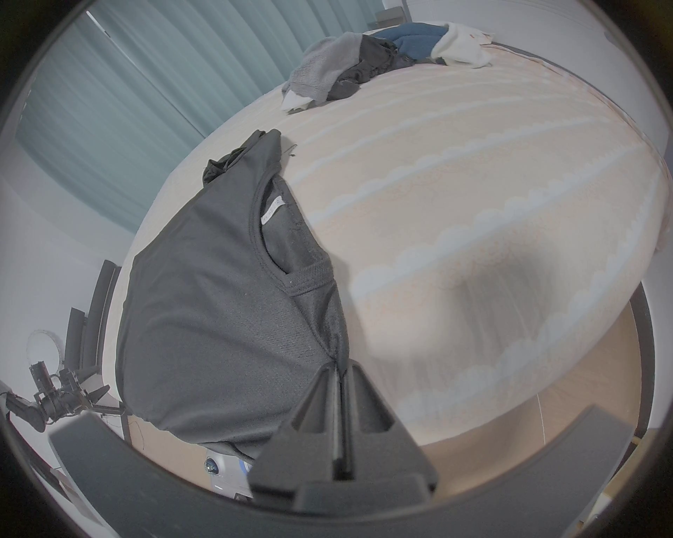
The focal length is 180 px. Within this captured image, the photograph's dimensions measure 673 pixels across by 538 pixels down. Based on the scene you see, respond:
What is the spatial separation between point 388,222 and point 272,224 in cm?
9.8

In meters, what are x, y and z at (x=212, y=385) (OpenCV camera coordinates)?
(-0.102, 0.096, 0.116)

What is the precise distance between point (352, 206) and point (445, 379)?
5.22 inches

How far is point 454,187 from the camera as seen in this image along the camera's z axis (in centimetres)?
11.3

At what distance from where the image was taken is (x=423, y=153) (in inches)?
5.40

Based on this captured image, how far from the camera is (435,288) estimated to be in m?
0.094

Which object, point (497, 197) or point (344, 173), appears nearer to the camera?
point (497, 197)

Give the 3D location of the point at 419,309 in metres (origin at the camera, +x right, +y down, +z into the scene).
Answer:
(0.046, 0.022, 0.093)

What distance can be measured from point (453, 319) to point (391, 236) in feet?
0.211

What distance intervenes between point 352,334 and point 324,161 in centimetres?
17.7

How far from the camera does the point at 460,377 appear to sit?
0.074 metres

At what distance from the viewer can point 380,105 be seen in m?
0.201

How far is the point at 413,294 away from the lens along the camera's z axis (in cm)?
9.8

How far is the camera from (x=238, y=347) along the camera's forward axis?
120mm

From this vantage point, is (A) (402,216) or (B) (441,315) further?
(A) (402,216)

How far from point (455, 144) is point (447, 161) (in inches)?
1.19

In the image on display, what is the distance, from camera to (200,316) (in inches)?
5.76

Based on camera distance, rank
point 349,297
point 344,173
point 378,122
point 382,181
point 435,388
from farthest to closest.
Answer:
point 378,122 → point 344,173 → point 382,181 → point 349,297 → point 435,388

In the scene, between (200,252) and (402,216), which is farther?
(200,252)

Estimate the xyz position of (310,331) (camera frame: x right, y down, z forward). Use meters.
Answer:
(-0.015, 0.038, 0.105)

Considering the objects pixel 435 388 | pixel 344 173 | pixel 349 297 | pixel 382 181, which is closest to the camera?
pixel 435 388

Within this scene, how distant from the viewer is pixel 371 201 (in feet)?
0.446

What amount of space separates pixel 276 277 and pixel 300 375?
0.068 m
